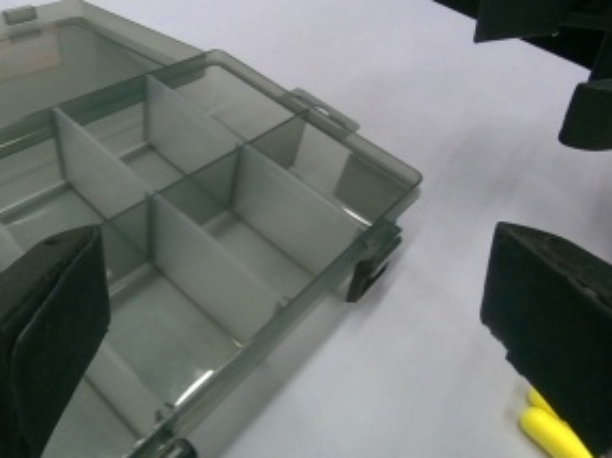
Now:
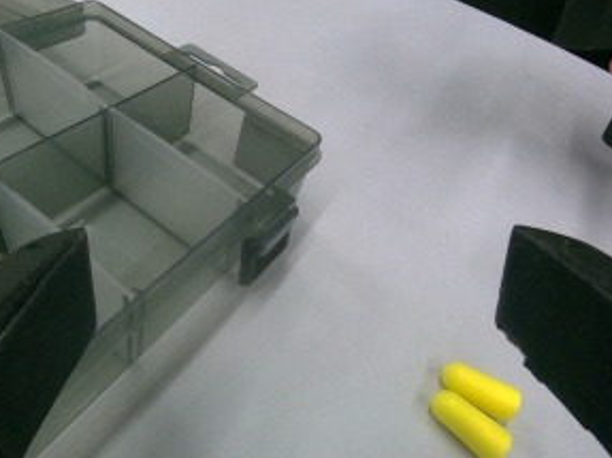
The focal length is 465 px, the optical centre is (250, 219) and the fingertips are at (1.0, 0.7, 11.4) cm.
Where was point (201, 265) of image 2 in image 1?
[329, 281]
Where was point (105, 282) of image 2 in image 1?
[258, 289]
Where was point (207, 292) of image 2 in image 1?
[319, 306]
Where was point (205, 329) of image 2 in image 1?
[318, 338]
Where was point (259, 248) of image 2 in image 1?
[370, 270]
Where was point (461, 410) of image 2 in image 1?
[548, 426]
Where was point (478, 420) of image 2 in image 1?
[565, 437]
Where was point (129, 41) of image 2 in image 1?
[247, 85]
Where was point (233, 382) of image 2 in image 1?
[344, 385]
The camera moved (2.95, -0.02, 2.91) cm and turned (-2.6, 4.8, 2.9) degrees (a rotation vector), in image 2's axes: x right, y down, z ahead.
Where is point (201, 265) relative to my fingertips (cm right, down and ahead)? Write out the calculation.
Match in image 1: (329, 281)
Lens distortion: small
With the camera's turn undone = (329, 281) rotated by (2.6, -4.8, -2.9) degrees = (292, 256)
Disparity in x = 292 - 201 = 91 px
Pixels from centre = 292 - 250 = 42 px
Depth = (focal length * move right - pixels from centre * move ahead) / disparity = (465 * 2.95 - 42 * 2.91) / 91 = (1371.75 - 122.22) / 91 = 1249.53 / 91 = 13.7 cm
Right of the camera = (x - centre x) * depth / focal length = (201 - 250) * 13.7 / 465 = -1.4 cm
Down from the camera = (y - centre y) * depth / focal length = (265 - 219) * 13.7 / 465 = 1.4 cm
Offset = (right, down, depth) - fingertips = (-1.4, 1.4, 13.7) - (1.0, 0.7, 11.4) = (-2.4, 0.7, 2.3) cm
Between the fingers? no
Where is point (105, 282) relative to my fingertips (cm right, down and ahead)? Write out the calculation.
Match in image 1: (258, 289)
Lens distortion: small
With the camera's turn undone = (258, 289) rotated by (2.6, -4.8, -2.9) degrees = (222, 268)
Disparity in x = 222 - 105 = 117 px
Pixels from centre = 222 - 250 = -28 px
Depth = (focal length * move right - pixels from centre * move ahead) / disparity = (465 * 2.95 - (-28) * 2.91) / 117 = (1371.75 - (-81.48)) / 117 = 1453.23 / 117 = 12.4 cm
Right of the camera = (x - centre x) * depth / focal length = (105 - 250) * 12.4 / 465 = -3.9 cm
Down from the camera = (y - centre y) * depth / focal length = (282 - 219) * 12.4 / 465 = 1.7 cm
Offset = (right, down, depth) - fingertips = (-3.9, 1.7, 12.4) - (1.0, 0.7, 11.4) = (-4.9, 1.0, 1.0) cm
Between the fingers? maybe
